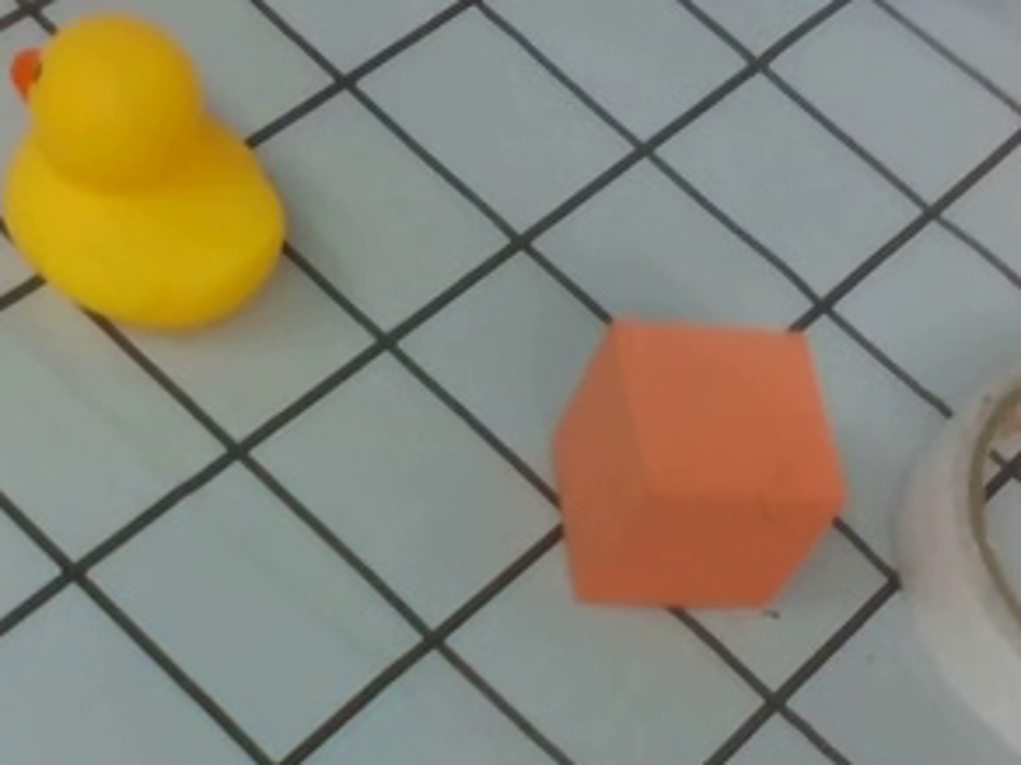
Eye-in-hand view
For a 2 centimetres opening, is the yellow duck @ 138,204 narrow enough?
No
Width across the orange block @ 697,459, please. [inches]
2.0 inches, roughly.
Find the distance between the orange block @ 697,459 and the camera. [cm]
I'd estimate 35.3 centimetres.
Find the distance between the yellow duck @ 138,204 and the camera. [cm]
36.8 centimetres or so.
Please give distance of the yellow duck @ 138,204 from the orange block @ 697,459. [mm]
106 millimetres
